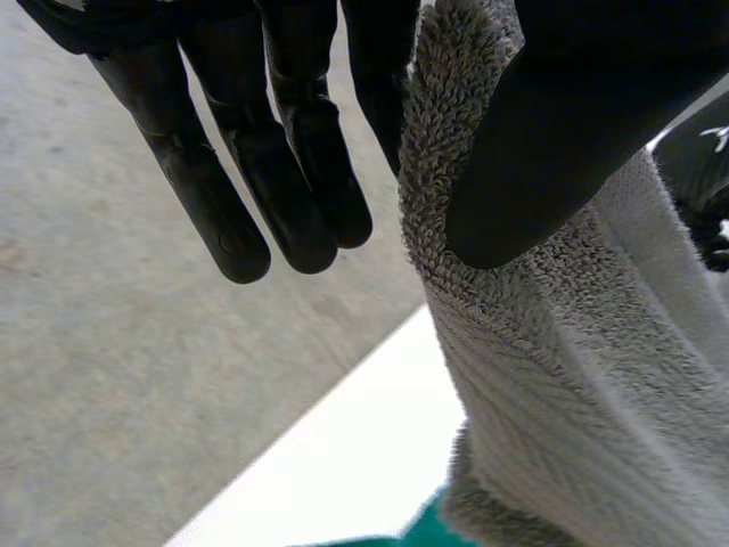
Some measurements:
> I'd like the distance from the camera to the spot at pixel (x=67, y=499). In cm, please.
55.3 cm
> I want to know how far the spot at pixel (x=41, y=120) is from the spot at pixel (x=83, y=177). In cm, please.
8.1 cm
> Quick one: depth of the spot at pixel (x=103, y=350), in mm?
572 mm
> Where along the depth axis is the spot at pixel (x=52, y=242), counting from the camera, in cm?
55.2 cm
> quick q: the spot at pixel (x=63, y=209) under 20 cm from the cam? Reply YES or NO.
NO
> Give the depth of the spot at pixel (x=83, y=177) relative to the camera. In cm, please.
56.7 cm
